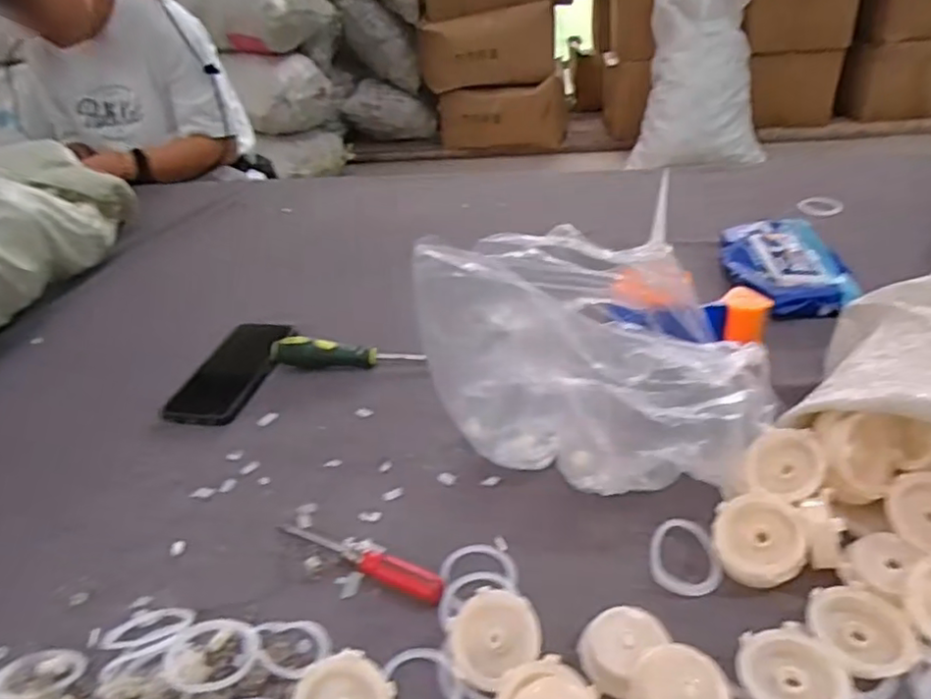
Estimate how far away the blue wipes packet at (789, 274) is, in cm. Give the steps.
Opposite edges: (723, 270), (850, 271)
Physical size across the view ≈ 14.5 cm
Size in the image = sqrt((850 - 723)^2 + (271 - 270)^2) = 127 px
Focal length ≈ 630 px
Distance from the camera = focal length * physical size / size in the image = 630 * 14.5 / 127 = 71.9 cm
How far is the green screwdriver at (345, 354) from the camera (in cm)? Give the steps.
Opposite edges: (277, 341), (425, 361)
Physical size across the view ≈ 15.5 cm
Size in the image = sqrt((425 - 277)^2 + (361 - 341)^2) = 149 px
Distance from the camera = focal length * physical size / size in the image = 630 * 15.5 / 149 = 65.5 cm
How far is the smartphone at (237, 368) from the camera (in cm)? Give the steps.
Opposite edges: (279, 324), (187, 424)
Physical size across the view ≈ 14.3 cm
Size in the image = sqrt((279 - 187)^2 + (424 - 324)^2) = 136 px
Distance from the camera = focal length * physical size / size in the image = 630 * 14.3 / 136 = 66.2 cm
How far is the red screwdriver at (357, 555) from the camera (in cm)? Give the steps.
Opposite edges: (284, 526), (440, 599)
Physical size across the view ≈ 12.3 cm
Size in the image = sqrt((440 - 284)^2 + (599 - 526)^2) = 172 px
Distance from the camera = focal length * physical size / size in the image = 630 * 12.3 / 172 = 45.1 cm
